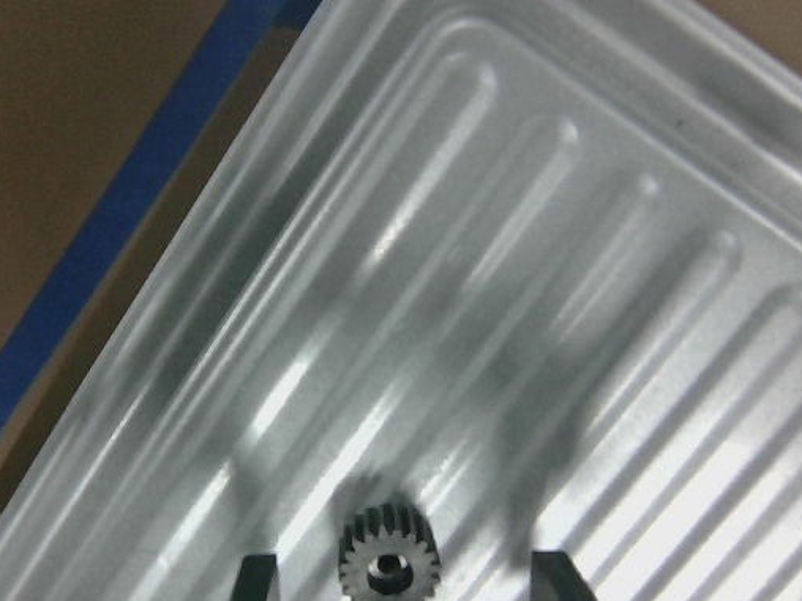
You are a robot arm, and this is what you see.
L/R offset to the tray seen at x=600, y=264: 3.9 cm right.
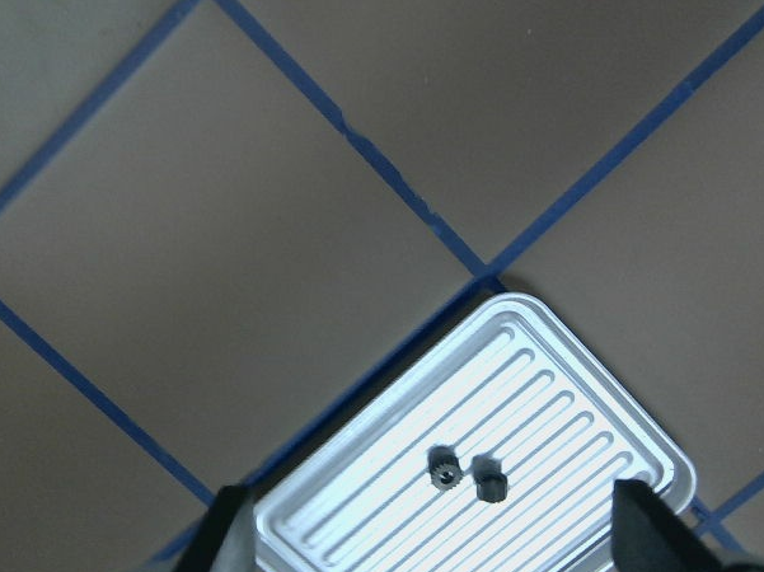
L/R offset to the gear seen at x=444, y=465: 2.6 cm right.
